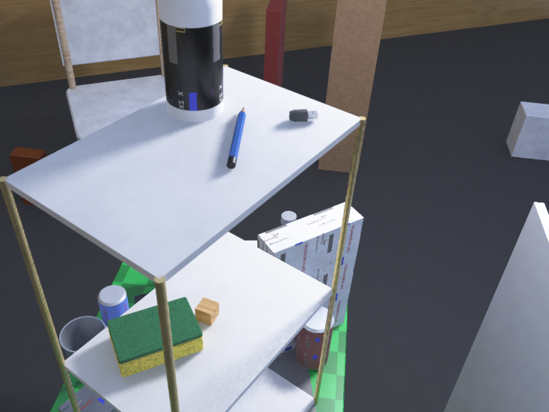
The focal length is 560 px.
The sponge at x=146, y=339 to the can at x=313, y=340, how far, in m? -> 0.40
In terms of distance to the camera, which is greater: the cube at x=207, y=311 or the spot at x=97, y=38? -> spot at x=97, y=38
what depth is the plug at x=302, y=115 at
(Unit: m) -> 0.65
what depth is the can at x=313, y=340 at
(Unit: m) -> 1.05
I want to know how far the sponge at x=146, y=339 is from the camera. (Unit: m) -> 0.73
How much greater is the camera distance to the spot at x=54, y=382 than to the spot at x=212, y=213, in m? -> 1.25
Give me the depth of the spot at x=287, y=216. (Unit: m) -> 1.11
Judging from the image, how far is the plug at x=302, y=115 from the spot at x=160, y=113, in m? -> 0.17
